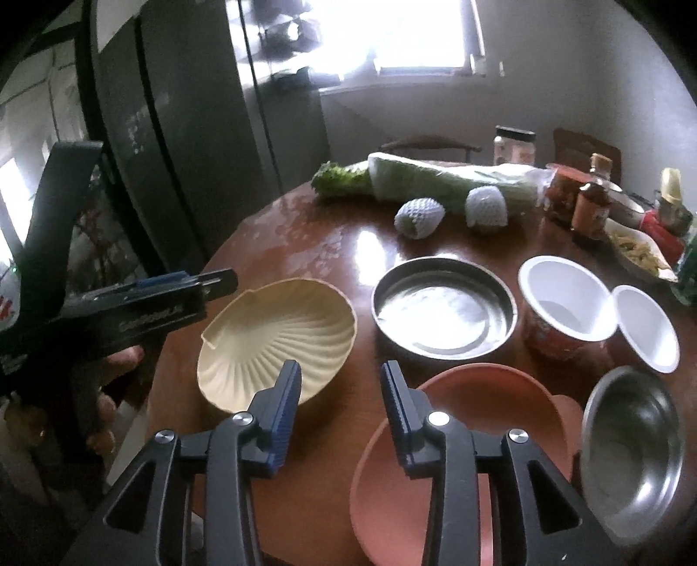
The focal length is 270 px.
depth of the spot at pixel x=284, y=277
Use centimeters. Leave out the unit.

32.9

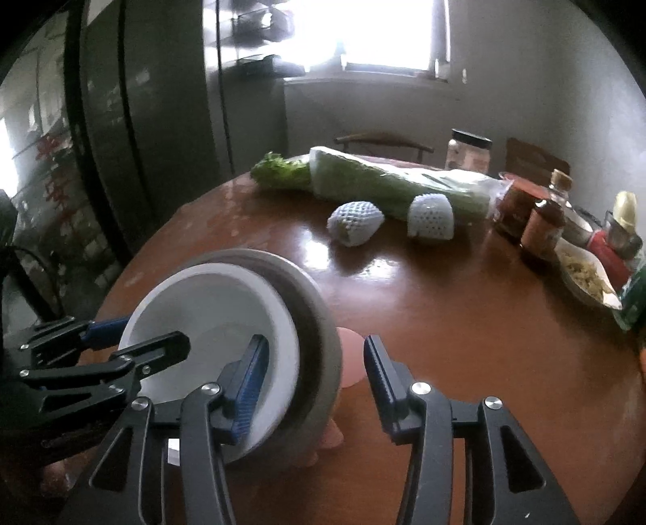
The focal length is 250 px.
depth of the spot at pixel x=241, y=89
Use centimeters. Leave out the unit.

72.8

